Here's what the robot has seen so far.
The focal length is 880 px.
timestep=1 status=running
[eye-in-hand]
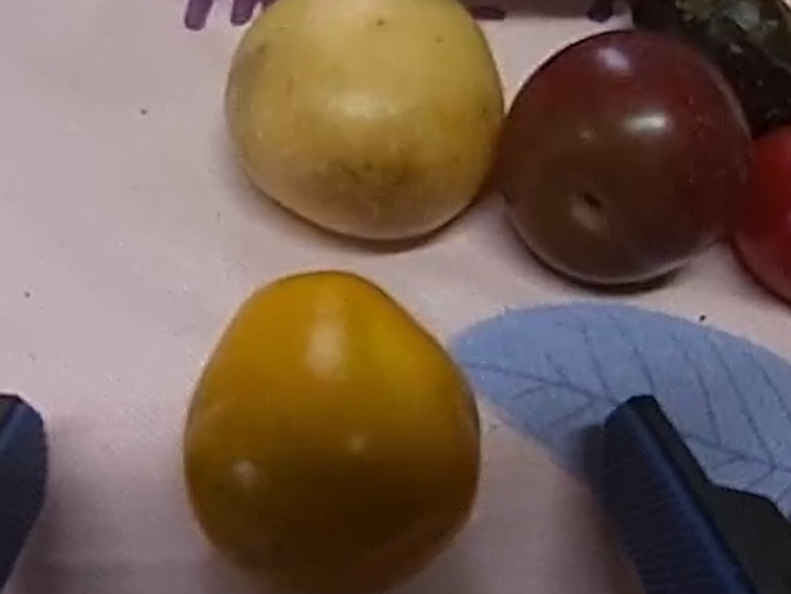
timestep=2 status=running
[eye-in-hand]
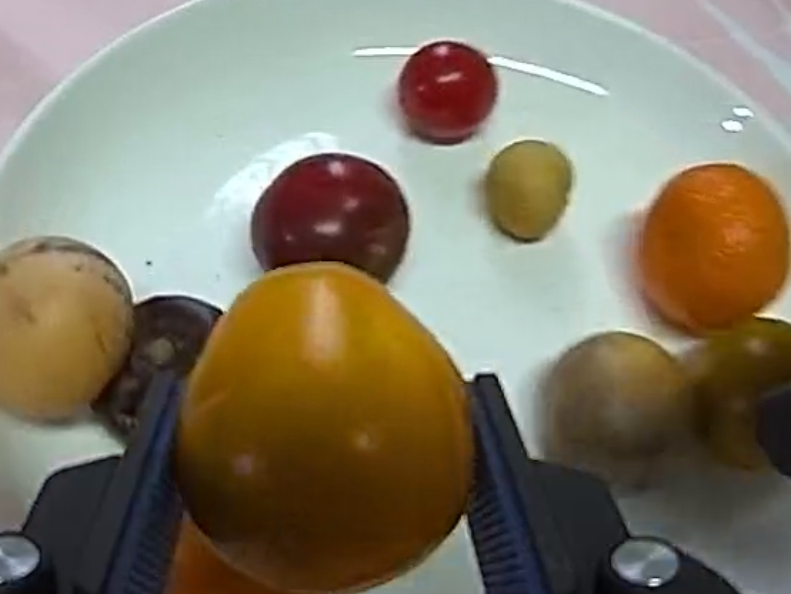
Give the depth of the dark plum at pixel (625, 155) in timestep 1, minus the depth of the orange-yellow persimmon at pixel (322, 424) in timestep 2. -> 2.5 centimetres
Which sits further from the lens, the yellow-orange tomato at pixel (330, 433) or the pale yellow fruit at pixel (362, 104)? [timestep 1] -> the pale yellow fruit
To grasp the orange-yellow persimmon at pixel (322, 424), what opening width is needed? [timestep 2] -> 3.7 centimetres
